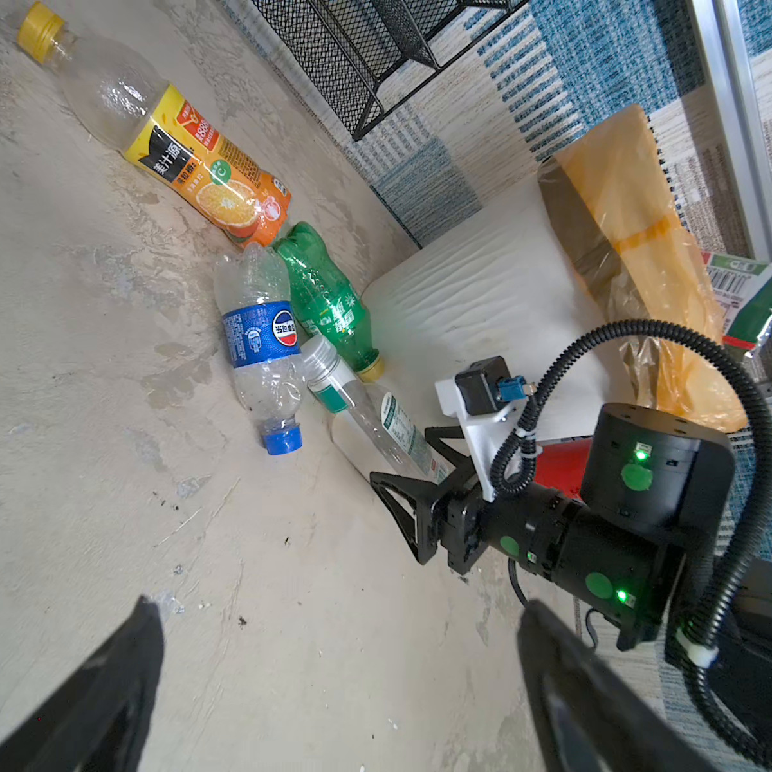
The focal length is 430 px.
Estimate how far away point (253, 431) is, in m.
0.365
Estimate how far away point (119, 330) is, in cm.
30.5
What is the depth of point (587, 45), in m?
0.469
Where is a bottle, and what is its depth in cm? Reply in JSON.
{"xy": [130, 108], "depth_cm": 30.2}
